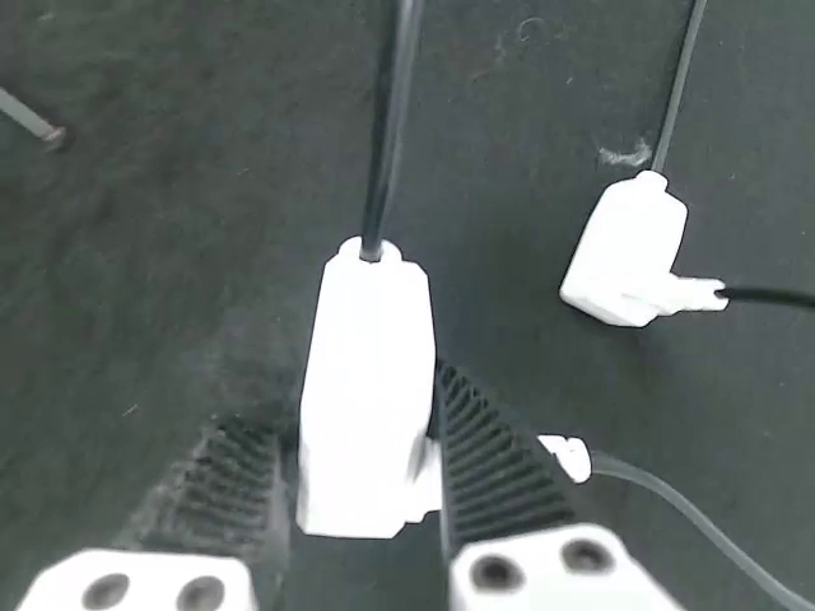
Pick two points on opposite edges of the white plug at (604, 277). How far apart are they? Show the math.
True size: about 4.9 cm
Opposite edges: (563, 299), (680, 240)
Size in the image = sqrt((680 - 563)^2 + (299 - 240)^2) = 131 px
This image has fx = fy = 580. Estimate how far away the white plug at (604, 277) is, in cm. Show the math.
Distance from the camera = focal length * true size / size in the image = 580 * 4.9 / 131 = 21.7 cm
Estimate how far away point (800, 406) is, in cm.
25.8
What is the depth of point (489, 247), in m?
0.212
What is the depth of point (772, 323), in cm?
25.2
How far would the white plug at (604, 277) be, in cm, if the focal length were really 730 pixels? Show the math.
Distance from the camera = focal length * true size / size in the image = 730 * 4.9 / 131 = 27.3 cm
